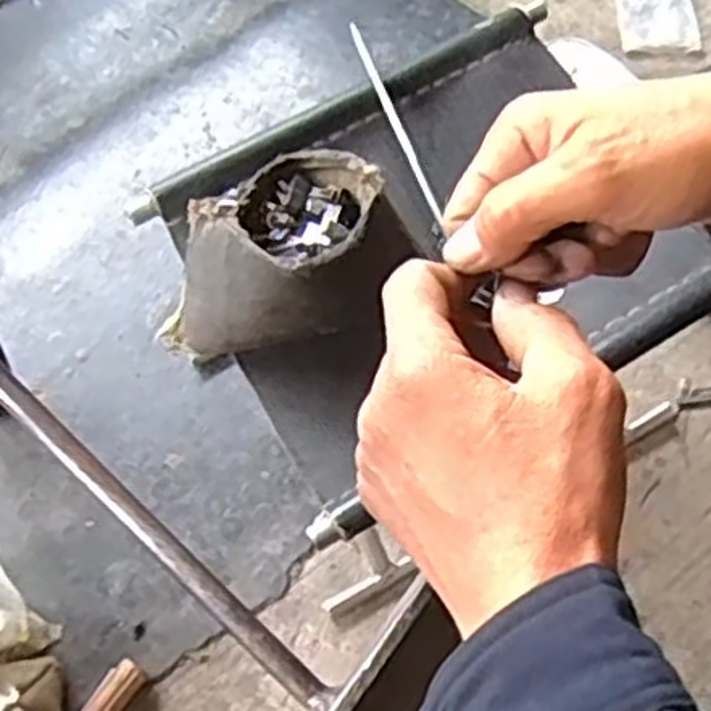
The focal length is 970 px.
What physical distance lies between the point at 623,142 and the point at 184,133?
60.1 centimetres

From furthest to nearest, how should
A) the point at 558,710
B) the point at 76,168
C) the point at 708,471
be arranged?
the point at 76,168, the point at 708,471, the point at 558,710

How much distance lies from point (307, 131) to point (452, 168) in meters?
0.10

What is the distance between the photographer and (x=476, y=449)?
12.10 inches

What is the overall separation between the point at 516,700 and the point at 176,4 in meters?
0.81

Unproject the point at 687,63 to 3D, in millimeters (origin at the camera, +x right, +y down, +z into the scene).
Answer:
(313, -275, 918)

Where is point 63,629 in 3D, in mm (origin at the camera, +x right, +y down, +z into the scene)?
(-204, 192, 678)

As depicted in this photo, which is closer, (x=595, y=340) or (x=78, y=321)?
(x=595, y=340)

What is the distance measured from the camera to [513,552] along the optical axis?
300 mm

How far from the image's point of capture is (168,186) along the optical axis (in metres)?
0.55

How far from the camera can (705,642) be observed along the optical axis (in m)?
0.69

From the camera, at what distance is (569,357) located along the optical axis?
1.035ft

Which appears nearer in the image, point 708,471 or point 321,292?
point 321,292

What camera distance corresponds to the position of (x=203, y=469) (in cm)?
72.8

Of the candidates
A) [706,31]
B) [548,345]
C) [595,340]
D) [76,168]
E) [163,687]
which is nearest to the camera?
[548,345]

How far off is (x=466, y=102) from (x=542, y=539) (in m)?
0.38

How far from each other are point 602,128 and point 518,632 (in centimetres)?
16.5

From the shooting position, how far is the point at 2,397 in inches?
25.16

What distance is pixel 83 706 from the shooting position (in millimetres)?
655

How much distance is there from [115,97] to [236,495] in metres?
0.40

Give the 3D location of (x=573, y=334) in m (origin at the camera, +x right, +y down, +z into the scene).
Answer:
(0.073, -0.007, 0.327)

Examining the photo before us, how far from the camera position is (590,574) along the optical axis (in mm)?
291
